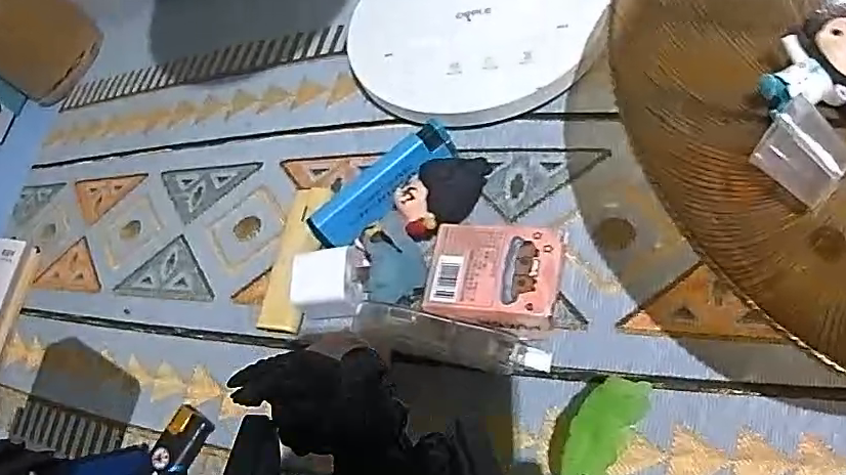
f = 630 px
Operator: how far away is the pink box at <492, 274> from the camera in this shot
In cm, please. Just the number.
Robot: 26.0
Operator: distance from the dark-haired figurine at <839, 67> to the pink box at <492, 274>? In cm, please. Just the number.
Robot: 19.0
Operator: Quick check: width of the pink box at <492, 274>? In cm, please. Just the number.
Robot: 5.5
